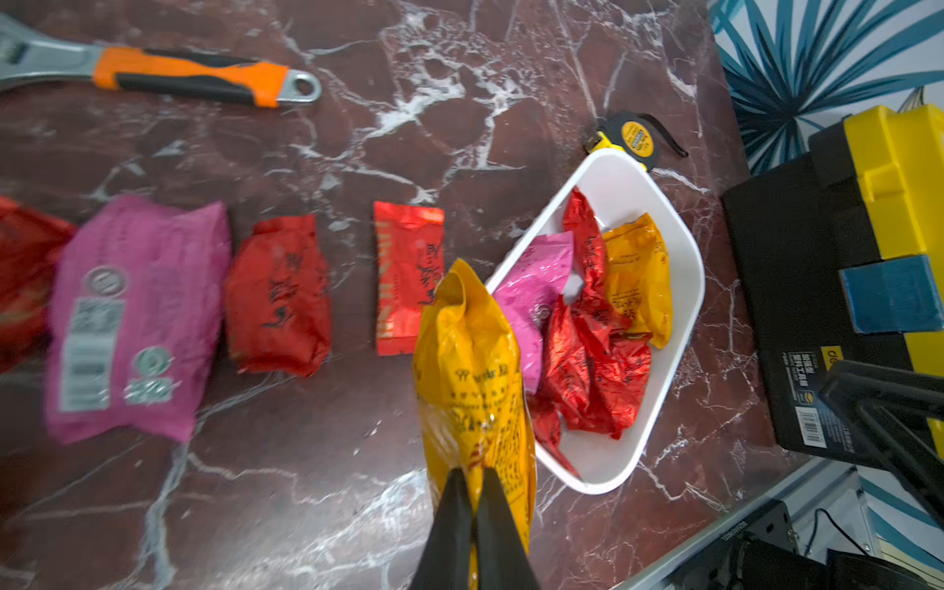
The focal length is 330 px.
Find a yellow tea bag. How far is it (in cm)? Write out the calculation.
Pixel: (467, 357)
Opposite edges: (419, 417), (524, 400)
Size in pixels = √((524 - 419)² + (417 - 400)²) = 106 px
True size ≈ 2.9 cm
Distance from the camera = focal length × true size / size in pixels = 330 × 2.9 / 106 = 9.0 cm
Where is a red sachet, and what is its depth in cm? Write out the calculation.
Pixel: (277, 281)
Opposite edges: (273, 219), (281, 370)
Size in pixels = √((281 - 273)² + (370 - 219)²) = 151 px
True size ≈ 8.4 cm
Distance from the camera = focal length × true size / size in pixels = 330 × 8.4 / 151 = 18.4 cm
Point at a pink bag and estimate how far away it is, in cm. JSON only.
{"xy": [135, 308], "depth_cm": 16.8}
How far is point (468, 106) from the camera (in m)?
0.311
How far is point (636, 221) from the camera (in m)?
0.314
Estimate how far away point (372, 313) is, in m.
0.243
